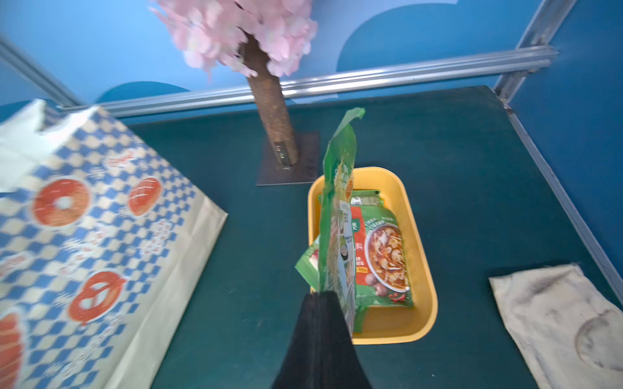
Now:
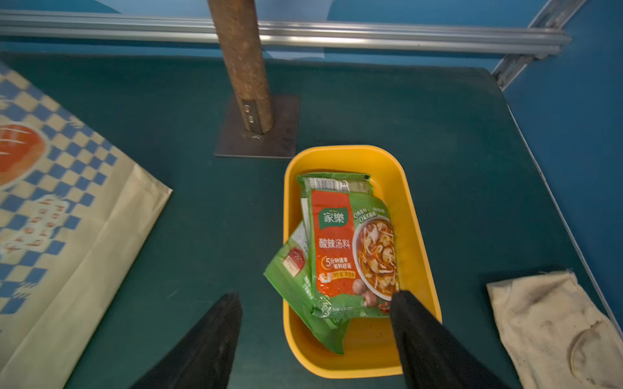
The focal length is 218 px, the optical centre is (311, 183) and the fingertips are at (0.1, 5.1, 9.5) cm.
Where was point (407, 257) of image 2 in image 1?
[411, 257]
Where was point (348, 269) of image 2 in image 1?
[361, 266]
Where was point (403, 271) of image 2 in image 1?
[410, 268]
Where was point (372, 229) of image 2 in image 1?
[381, 234]
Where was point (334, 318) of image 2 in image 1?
[352, 304]
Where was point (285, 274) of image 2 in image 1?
[311, 268]
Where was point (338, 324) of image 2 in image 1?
[357, 311]
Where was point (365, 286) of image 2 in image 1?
[376, 279]
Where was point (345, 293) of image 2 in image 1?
[359, 283]
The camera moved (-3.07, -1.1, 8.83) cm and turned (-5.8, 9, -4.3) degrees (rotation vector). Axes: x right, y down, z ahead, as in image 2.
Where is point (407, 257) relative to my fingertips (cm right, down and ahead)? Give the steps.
Match in image 1: (411, 257)
Lens distortion: small
Without the rotation = (411, 257) rotated by (5.8, -9, 4.3) degrees = (365, 235)
Shift in x = 365 - 407 = -42 px
Pixels from centre = 365 - 311 = 54 px
Depth = (focal length * move right - pixels from centre * move ahead) / shift = (218 * (-3.07) - 54 * 8.83) / (-42) = (-669.26 - 476.82) / (-42) = -1146.08 / (-42) = 27.3 cm
Right of the camera ~ 12.0 cm
Down from the camera ~ 8.8 cm
Offset = (right, down, depth) - fingertips = (12.0, 8.8, 27.3) - (0.1, 5.1, 9.5) = (11.9, 3.7, 17.8) cm
Between the fingers? no
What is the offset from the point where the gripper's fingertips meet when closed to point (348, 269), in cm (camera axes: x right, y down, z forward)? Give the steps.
Match in image 1: (361, 266)
Lens distortion: small
Without the rotation = (361, 266) rotated by (5.8, -9, 4.3) degrees = (320, 242)
Shift in x = 320 - 348 = -28 px
Pixels from centre = 320 - 311 = 9 px
Depth = (focal length * move right - pixels from centre * move ahead) / shift = (218 * (-3.07) - 9 * 8.83) / (-28) = (-669.26 - 79.47) / (-28) = -748.73 / (-28) = 26.7 cm
Right of the camera ~ 4.6 cm
Down from the camera ~ 9.9 cm
Offset = (right, down, depth) - fingertips = (4.6, 9.9, 26.7) - (0.1, 5.1, 9.5) = (4.5, 4.8, 17.2) cm
Between the fingers? no
